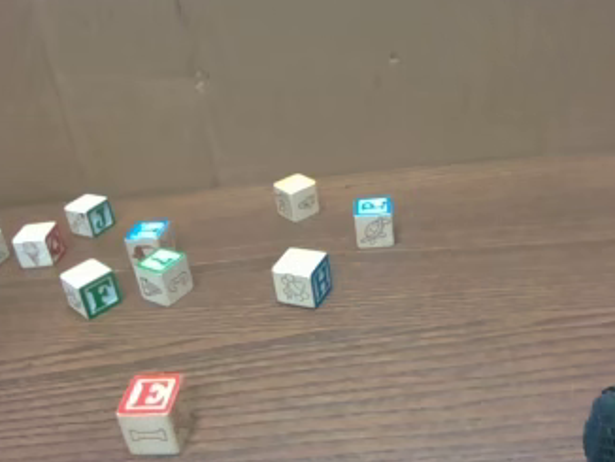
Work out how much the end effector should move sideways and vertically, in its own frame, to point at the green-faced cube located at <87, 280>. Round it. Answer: 16 centimetres left; 18 centimetres down
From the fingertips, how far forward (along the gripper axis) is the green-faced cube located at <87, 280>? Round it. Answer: 31 centimetres
